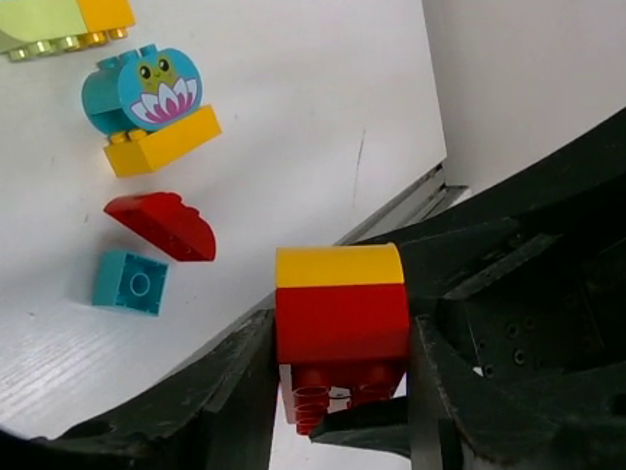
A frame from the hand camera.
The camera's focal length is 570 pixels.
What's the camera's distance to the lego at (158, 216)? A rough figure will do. 0.32 metres.
